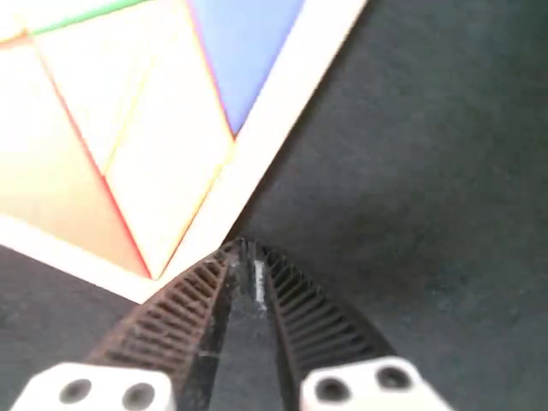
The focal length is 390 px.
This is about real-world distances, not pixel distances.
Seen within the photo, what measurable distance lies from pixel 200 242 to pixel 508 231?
0.098 m

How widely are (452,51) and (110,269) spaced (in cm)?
11.9

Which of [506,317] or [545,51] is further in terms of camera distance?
[506,317]

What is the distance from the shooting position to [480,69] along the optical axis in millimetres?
105

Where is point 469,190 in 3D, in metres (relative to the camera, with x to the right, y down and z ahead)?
(0.061, -0.003, 0.119)

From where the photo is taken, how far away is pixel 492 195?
12.0 cm

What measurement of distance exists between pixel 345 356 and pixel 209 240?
2.22 inches

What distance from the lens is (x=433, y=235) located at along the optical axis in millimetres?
126

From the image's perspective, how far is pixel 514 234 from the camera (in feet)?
0.411

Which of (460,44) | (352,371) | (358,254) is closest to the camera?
(352,371)

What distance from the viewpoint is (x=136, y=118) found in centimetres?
10.8

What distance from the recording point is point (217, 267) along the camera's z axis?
11.6cm

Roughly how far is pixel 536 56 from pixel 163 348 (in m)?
0.119

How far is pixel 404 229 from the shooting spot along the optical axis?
0.125m

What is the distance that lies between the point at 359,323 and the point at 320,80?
64 mm

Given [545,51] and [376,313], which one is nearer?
[545,51]

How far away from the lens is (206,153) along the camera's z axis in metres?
0.112

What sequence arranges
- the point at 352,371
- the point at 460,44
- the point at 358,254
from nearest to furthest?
the point at 352,371
the point at 460,44
the point at 358,254

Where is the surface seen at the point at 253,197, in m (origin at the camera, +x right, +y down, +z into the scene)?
(-0.005, -0.001, 0.119)

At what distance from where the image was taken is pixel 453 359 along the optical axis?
0.481 feet

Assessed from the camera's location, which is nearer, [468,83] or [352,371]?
[352,371]

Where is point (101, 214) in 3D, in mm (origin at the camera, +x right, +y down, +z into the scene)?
(-51, 4, 119)
